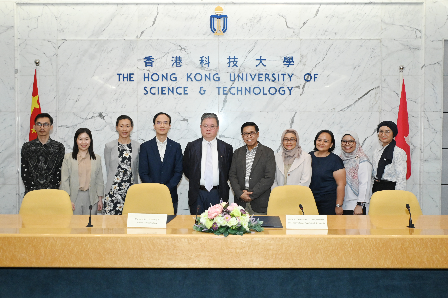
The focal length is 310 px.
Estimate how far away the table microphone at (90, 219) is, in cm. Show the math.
Edge pixels: (92, 205), (88, 227)
Real span across the line of sight: about 16.1 cm
Span in the image = sqrt((92 - 88)^2 + (227 - 205)^2) = 22 px
Depth = focal length * real span / span in the image = 310 * 16.1 / 22 = 226.9 cm
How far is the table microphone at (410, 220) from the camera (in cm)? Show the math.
Edge pixels: (405, 204), (411, 228)
Real span across the line of sight: about 17.8 cm
Span in the image = sqrt((411 - 405)^2 + (228 - 204)^2) = 25 px
Depth = focal length * real span / span in the image = 310 * 17.8 / 25 = 220.7 cm
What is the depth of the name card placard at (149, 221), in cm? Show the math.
Edge pixels: (127, 219), (166, 221)
Real span across the line of sight: about 28.2 cm
Span in the image = sqrt((166 - 127)^2 + (221 - 219)^2) = 39 px
Depth = focal length * real span / span in the image = 310 * 28.2 / 39 = 224.2 cm
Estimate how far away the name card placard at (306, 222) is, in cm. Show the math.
Edge pixels: (285, 221), (327, 221)
Real span across the line of sight: about 28.6 cm
Span in the image = 327 - 285 = 42 px
Depth = focal length * real span / span in the image = 310 * 28.6 / 42 = 211.1 cm
